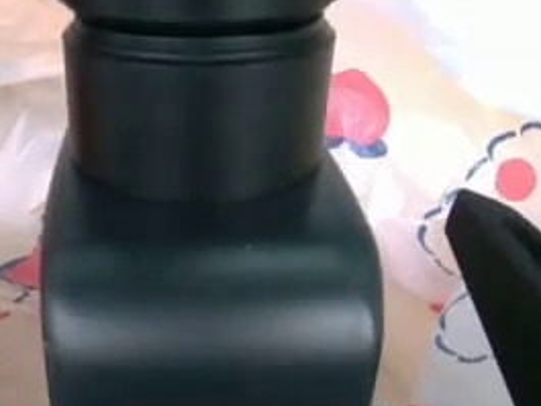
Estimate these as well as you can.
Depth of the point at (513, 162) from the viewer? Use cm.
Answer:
19.0 cm
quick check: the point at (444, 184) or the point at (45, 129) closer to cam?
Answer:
the point at (444, 184)
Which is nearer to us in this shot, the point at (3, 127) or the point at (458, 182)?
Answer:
the point at (458, 182)
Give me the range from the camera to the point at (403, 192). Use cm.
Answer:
21.2 cm
